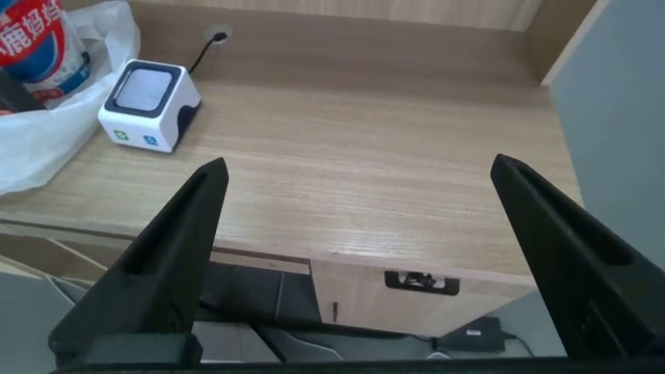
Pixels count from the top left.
How far are the spot at pixel (248, 199) and the spot at pixel (306, 299) from each other? (in inches) Tell me briefly. Answer: About 26.8 inches, straight-line.
i need the depth for the spot at pixel (248, 199)
(in inches) Tell me briefly. Answer: I'd say 17.8 inches.
Find the difference in distance from the camera, the spot at pixel (337, 328) versus the spot at pixel (287, 123). (in inches) Tell me briefly. Answer: 21.5 inches farther.
I'm trying to tell which is farther from the camera, the spot at pixel (306, 299) or the spot at pixel (494, 147). Tell me briefly. Answer: The spot at pixel (306, 299) is more distant.
Give the depth of the spot at pixel (300, 283) relative to the camera. (in inches) Tell me briefly. Answer: Looks like 42.1 inches.
How far does the camera sit from the spot at pixel (178, 73)? (in inches) Tell me briefly. Answer: 19.0 inches.
Calculate the distance from the spot at pixel (494, 147) to the spot at pixel (178, 73). (in inches) Tell me briefly. Answer: Approximately 18.7 inches.
How much is the distance from the spot at pixel (337, 328) to the spot at pixel (287, 123)? (in inches) Tell me briefly. Answer: Around 30.8 inches.
